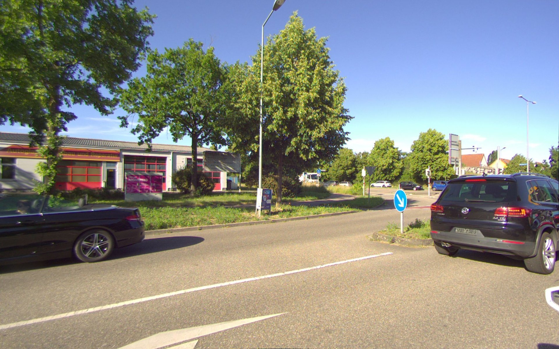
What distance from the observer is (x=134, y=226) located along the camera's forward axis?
620 centimetres

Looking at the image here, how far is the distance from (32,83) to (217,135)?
1168 cm

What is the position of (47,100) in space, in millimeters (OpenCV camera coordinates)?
(-7635, -2387, 9347)

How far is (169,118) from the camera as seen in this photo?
2124 centimetres

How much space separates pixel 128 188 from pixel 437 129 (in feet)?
209

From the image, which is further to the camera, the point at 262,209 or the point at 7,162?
the point at 7,162

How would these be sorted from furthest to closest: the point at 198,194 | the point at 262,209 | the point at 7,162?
1. the point at 7,162
2. the point at 198,194
3. the point at 262,209

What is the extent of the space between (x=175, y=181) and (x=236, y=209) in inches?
394

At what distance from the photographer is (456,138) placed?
111 feet

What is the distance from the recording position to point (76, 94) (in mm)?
9472

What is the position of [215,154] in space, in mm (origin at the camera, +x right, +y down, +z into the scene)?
(-5401, -1697, 23234)

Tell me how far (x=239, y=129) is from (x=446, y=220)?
9.60 metres

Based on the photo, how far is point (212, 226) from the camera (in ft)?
33.7

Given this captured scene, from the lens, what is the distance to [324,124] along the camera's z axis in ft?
41.8

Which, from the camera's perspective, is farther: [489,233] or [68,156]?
[68,156]

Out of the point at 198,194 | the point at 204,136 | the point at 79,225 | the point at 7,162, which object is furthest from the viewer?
the point at 7,162

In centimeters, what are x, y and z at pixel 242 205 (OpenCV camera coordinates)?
(-217, 152, 1580)

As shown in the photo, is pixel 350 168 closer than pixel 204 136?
No

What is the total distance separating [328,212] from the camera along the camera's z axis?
14309 millimetres

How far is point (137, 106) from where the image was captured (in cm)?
1698

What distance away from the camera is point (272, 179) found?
22.4 m

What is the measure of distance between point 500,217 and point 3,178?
105 ft

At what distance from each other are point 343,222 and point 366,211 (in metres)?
4.87
